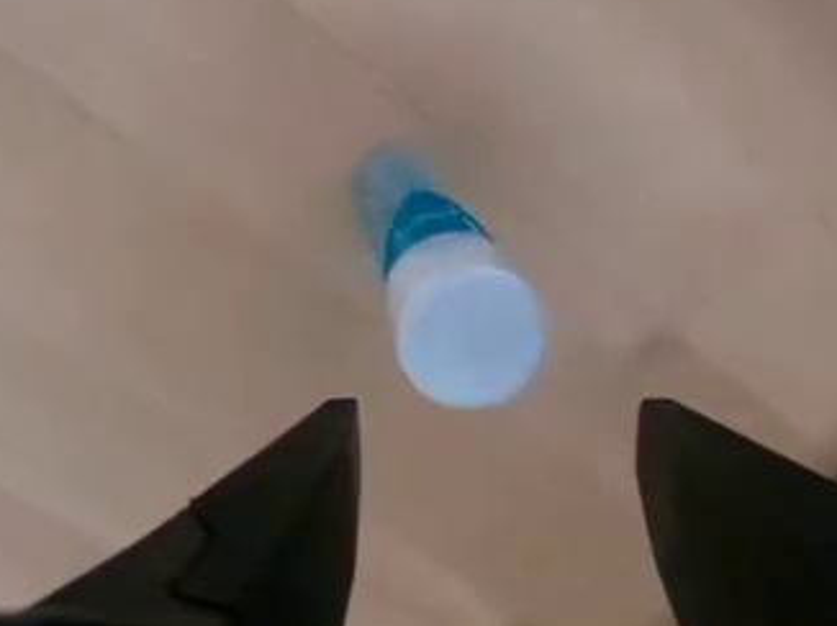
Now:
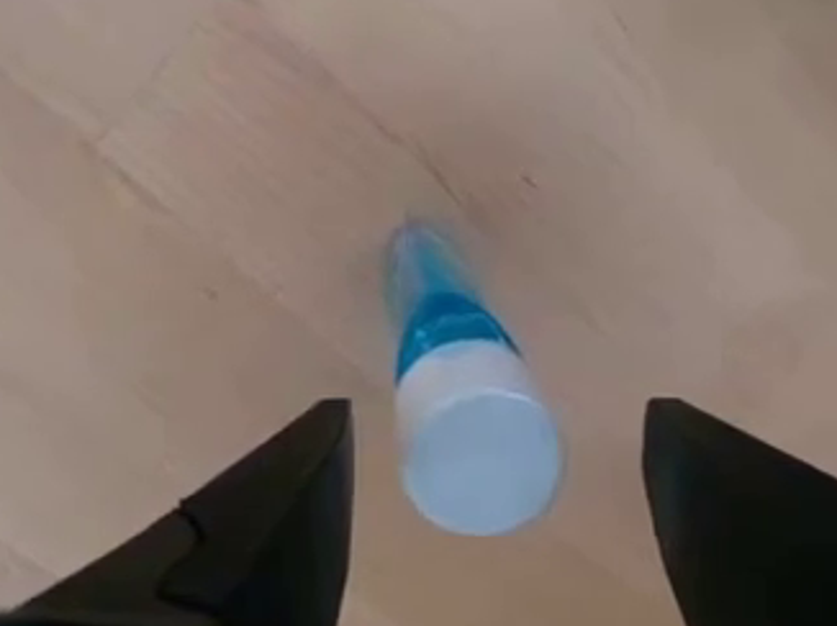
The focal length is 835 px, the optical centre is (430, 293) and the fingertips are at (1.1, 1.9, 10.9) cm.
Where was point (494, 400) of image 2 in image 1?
[478, 277]
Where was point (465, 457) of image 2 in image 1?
[455, 333]
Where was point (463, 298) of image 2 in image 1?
[438, 196]
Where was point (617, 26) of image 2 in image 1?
out of view
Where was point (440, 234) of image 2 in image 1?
[410, 156]
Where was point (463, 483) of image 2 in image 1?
[453, 356]
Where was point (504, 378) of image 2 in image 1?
[484, 259]
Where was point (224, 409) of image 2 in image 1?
[216, 345]
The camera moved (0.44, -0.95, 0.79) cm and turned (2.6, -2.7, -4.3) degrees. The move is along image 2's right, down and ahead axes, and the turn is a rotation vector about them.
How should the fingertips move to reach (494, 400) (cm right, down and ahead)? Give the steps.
Match in image 1: (478, 277)
Lens distortion: small
Without the rotation = (478, 277) rotated by (-2.6, 2.7, 4.3) degrees = (517, 320)
Disparity in y = 320 − 400 = -80 px
Pixels from centre = 320 − 293 = 27 px
Depth = (focal length × move down − pixels from centre × move ahead) / disparity = (835 × (-0.95) − 27 × 0.79) / (-80) = (-793.25 − 21.33) / (-80) = -814.58 / (-80) = 10.2 cm
Right of the camera = (x − centre x) × depth / focal length = (494 − 430) × 10.2 / 835 = 0.8 cm
Down from the camera = (y − centre y) × depth / focal length = (400 − 293) × 10.2 / 835 = 1.3 cm
From the fingertips = (right, down, depth) − fingertips = (0.8, 1.3, 10.2) − (1.1, 1.9, 10.9) = (-0.3, -0.6, -0.7) cm
Between the fingers? yes
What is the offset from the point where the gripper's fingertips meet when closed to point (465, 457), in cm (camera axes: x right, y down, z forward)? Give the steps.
Match in image 1: (455, 333)
Lens distortion: small
Without the rotation = (455, 333) rotated by (-2.6, 2.7, 4.3) degrees = (490, 374)
Disparity in y = 374 − 457 = -83 px
Pixels from centre = 374 − 293 = 81 px
Depth = (focal length × move down − pixels from centre × move ahead) / disparity = (835 × (-0.95) − 81 × 0.79) / (-83) = (-793.25 − 63.99) / (-83) = -857.24 / (-83) = 10.3 cm
Right of the camera = (x − centre x) × depth / focal length = (465 − 430) × 10.3 / 835 = 0.4 cm
Down from the camera = (y − centre y) × depth / focal length = (457 − 293) × 10.3 / 835 = 2.0 cm
From the fingertips = (right, down, depth) − fingertips = (0.4, 2.0, 10.3) − (1.1, 1.9, 10.9) = (-0.7, 0.1, -0.6) cm
Between the fingers? yes
